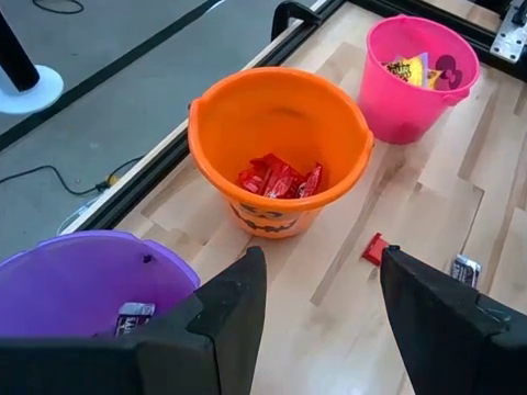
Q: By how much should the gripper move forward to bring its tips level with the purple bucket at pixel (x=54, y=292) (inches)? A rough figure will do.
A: Approximately 5 inches.
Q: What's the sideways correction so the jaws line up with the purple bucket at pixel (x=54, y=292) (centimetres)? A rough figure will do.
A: 20 centimetres left.
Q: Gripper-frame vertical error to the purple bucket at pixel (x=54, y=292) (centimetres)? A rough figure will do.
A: 11 centimetres down.
